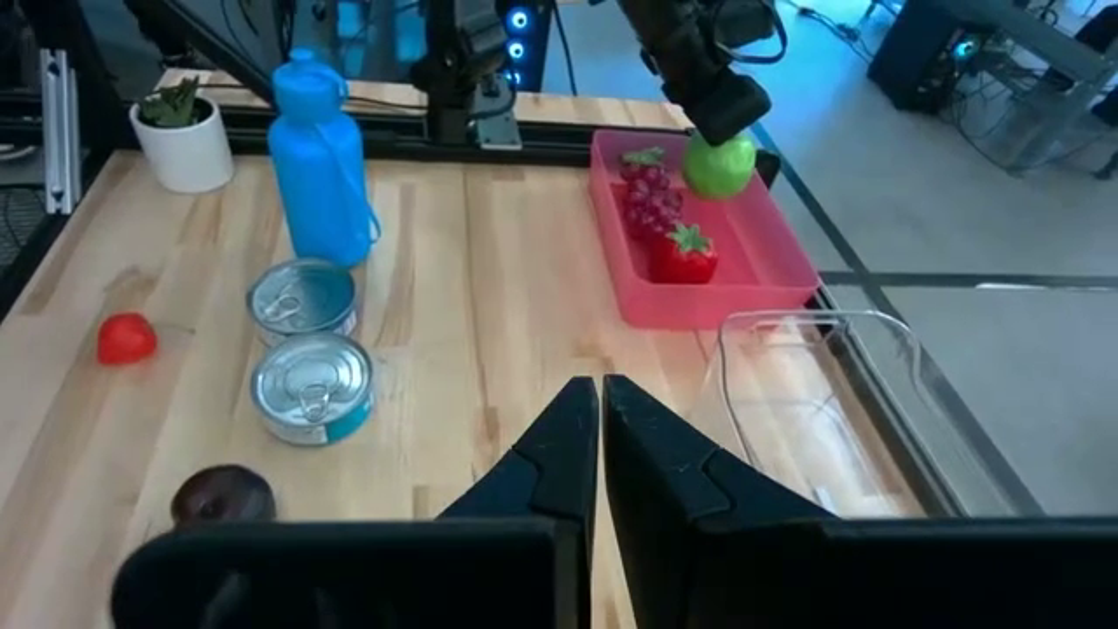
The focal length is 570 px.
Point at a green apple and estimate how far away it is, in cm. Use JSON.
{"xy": [717, 165], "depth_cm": 56.9}
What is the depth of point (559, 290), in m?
0.567
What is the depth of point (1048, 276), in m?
2.223
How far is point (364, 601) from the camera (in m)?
0.035
